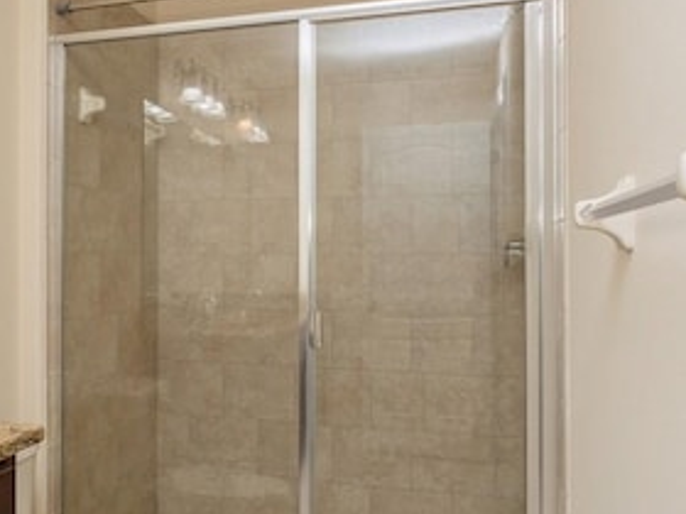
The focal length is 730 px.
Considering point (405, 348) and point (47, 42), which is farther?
point (405, 348)

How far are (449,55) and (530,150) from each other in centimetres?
48

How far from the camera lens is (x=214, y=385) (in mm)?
2855

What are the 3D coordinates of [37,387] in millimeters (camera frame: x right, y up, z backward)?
(-1010, -436, -2274)

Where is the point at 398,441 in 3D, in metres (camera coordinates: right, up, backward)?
(0.19, -0.70, -2.85)

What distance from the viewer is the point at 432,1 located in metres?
2.27

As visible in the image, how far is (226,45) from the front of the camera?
255 centimetres

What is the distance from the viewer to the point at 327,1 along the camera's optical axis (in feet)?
10.2

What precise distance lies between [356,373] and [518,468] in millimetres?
634

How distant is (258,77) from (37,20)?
2.60ft

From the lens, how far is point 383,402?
282 cm

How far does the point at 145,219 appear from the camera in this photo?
2.83m

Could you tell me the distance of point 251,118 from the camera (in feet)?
8.93

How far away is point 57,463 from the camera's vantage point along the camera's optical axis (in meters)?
2.38

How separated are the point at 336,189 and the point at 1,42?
48.3 inches

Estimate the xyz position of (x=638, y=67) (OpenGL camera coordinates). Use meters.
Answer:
(0.47, 0.32, -1.33)

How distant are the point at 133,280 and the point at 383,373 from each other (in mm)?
1019

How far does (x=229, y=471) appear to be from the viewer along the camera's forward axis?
288 centimetres

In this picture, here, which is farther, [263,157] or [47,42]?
[263,157]

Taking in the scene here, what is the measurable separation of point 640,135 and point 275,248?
1.54 metres

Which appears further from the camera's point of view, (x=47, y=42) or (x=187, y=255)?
(x=187, y=255)
